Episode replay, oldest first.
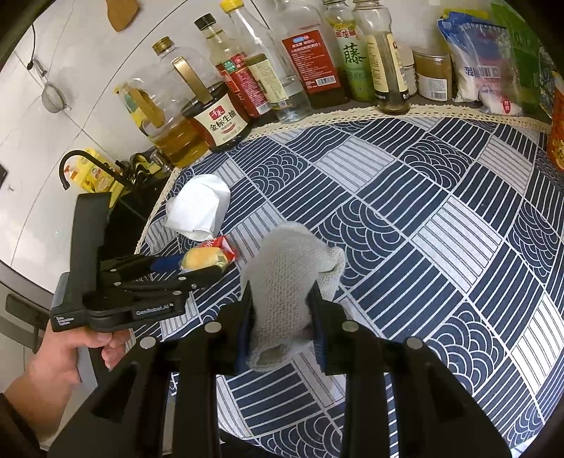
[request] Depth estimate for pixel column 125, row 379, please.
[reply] 4.5 cm
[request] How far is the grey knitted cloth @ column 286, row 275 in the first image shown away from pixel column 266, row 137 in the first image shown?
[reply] 30.0 cm
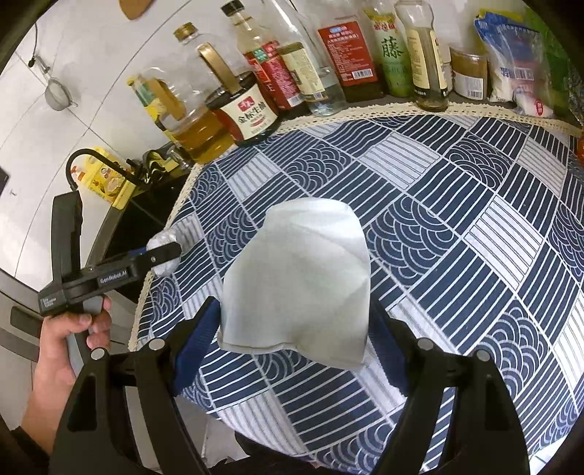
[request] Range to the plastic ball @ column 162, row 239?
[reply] 23.3 cm
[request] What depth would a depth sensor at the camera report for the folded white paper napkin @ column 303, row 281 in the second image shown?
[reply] 9.9 cm
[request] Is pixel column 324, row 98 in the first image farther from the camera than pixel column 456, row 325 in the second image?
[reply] yes
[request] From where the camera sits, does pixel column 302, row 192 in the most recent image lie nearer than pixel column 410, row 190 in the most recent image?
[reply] no
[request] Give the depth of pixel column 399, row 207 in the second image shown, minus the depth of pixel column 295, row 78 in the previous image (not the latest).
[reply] -8.2 cm
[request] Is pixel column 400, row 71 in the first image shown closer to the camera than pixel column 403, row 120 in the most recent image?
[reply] yes
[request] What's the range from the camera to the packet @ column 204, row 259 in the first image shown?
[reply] 22.1 cm
